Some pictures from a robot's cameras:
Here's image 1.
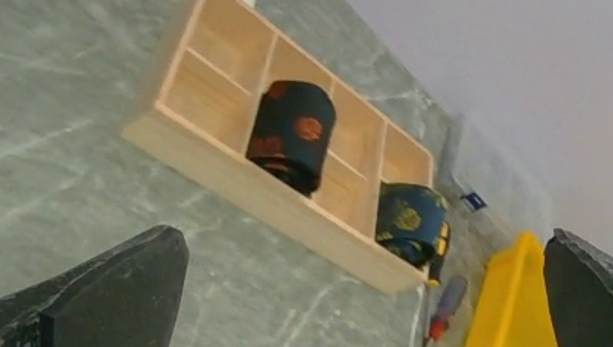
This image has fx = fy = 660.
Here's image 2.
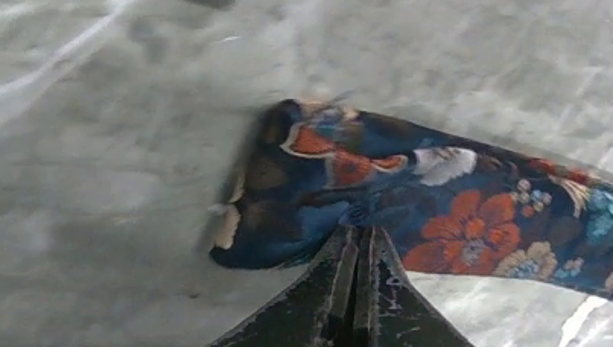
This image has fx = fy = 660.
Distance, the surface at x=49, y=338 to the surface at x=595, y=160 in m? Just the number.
0.152

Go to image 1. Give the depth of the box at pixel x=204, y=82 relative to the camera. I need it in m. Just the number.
0.566

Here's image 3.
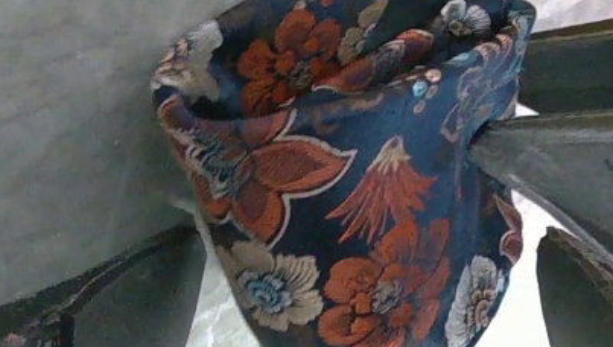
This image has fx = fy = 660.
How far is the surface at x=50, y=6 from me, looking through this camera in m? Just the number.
0.115

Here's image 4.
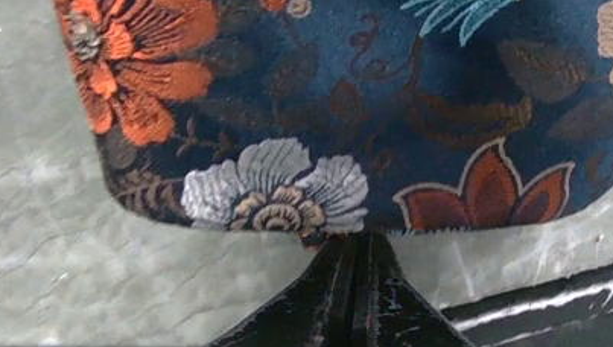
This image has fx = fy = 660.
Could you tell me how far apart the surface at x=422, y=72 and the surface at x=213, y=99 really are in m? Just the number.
0.028

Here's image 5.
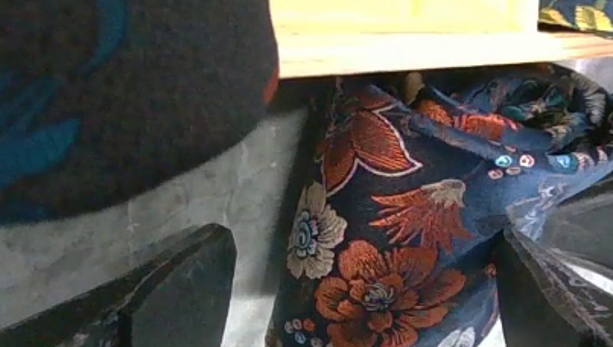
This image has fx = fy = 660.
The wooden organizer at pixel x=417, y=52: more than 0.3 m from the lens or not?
no

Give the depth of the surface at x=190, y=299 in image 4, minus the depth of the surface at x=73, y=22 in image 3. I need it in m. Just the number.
0.031

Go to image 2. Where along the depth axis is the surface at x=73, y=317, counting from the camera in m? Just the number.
0.138

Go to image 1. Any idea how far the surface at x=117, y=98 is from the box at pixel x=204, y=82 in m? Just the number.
0.072

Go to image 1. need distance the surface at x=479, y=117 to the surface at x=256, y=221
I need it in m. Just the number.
0.428

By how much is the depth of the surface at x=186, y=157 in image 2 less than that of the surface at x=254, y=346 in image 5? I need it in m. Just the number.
0.050

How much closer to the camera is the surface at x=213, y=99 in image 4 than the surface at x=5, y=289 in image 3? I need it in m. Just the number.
0.042

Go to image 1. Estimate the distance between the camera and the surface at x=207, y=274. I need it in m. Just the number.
0.530

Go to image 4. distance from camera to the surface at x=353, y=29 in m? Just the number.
0.084

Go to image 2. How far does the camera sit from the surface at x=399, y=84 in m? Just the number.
0.147

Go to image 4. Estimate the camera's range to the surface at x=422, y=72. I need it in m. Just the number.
0.086

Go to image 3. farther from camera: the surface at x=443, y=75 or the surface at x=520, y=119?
surface at x=520, y=119

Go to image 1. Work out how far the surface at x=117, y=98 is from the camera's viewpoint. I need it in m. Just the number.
0.534

